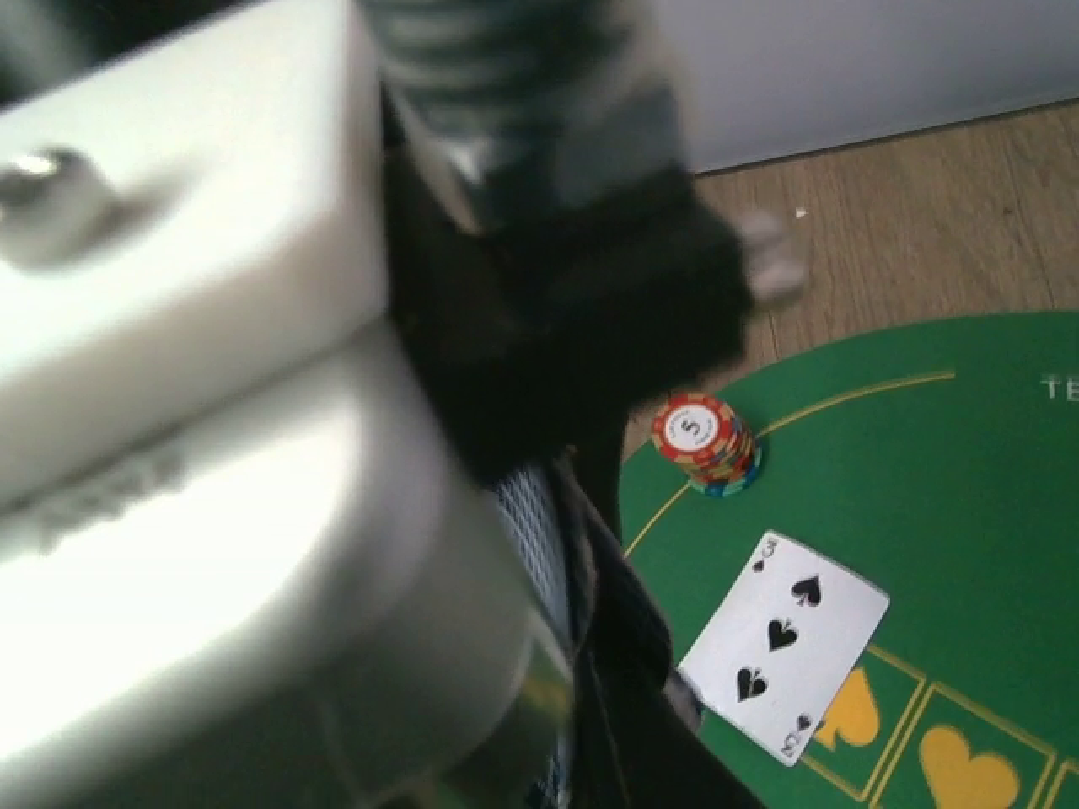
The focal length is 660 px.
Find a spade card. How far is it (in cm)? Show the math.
Location: (788, 632)
Edges: (732, 724), (832, 561)
Apparent size = √((832 − 732)² + (724 − 561)²) = 191 px
Physical size ≈ 8.7 cm
Depth = focal length × physical size ÷ apparent size = 660 × 8.7 ÷ 191 = 30.1 cm
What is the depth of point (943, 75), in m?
0.47
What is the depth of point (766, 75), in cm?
48.0
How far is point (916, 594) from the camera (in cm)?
28.7
